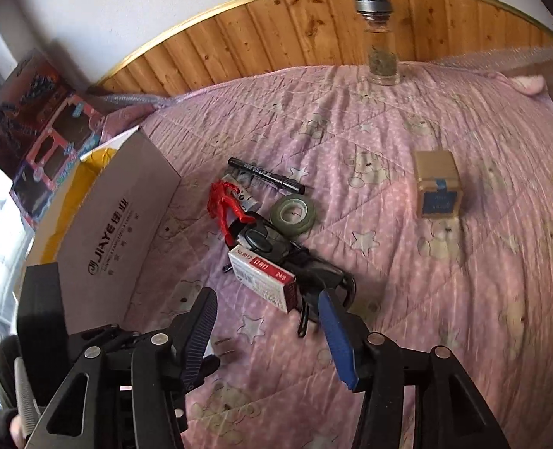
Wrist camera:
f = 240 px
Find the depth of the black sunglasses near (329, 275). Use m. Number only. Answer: 0.188
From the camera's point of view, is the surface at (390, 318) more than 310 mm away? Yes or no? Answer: no
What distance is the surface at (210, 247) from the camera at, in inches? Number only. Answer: 10.7
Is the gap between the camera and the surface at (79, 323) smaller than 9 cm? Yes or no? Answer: no
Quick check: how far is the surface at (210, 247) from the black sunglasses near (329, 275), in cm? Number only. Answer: 14.8
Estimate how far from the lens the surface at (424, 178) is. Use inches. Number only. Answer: 7.3
